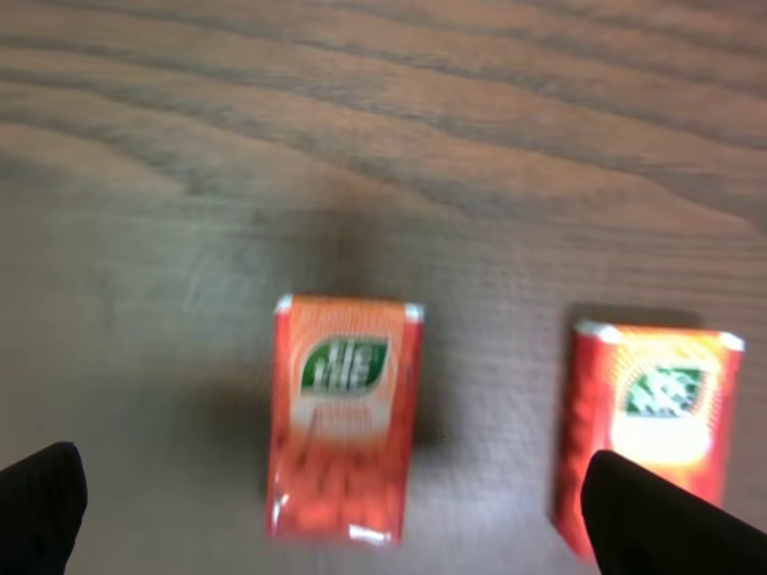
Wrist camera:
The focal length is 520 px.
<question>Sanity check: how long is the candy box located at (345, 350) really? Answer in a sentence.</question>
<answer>At full length, the candy box located at (345, 350) measures close to 6.2cm.</answer>
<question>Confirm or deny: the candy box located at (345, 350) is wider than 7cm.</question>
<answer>Nope</answer>
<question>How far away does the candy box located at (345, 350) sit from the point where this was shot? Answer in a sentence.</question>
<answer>From where the picture was taken, the candy box located at (345, 350) is about 12.7cm away.</answer>
